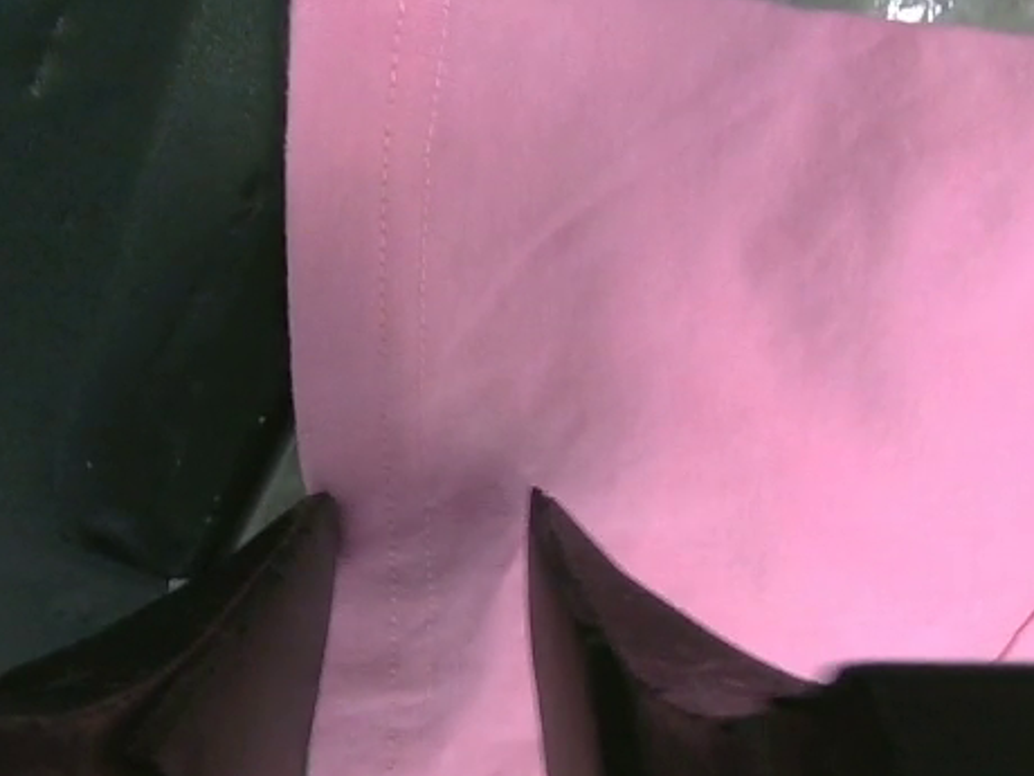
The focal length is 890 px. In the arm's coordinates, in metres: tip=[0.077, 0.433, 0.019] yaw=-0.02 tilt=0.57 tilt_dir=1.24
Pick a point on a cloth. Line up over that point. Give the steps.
Cloth: pixel (787, 286)
Going straight down, the gripper lands at: (423, 505)
Error right in the image: about 0.062 m
Error up in the image: about 0.036 m
Image right, in the arm's axes = (cos(yaw), sin(yaw)) = (cos(-0.02), sin(-0.02)) = (1.000, -0.020)
Image up, in the arm's axes = (-sin(yaw), cos(yaw)) = (0.020, 1.000)
Move = error right * image right + error up * image up = 0.062 * (1.000, -0.020) + 0.036 * (0.020, 1.000) = (0.063, 0.035) m
Goal = tip + move = (0.077, 0.433) + (0.063, 0.035) = (0.140, 0.468) m
Length of the move = sqrt(0.063^2 + 0.035^2) = 0.072 m
Already lined up (within 0.02 m)? 0.072 >= 0.02, so no
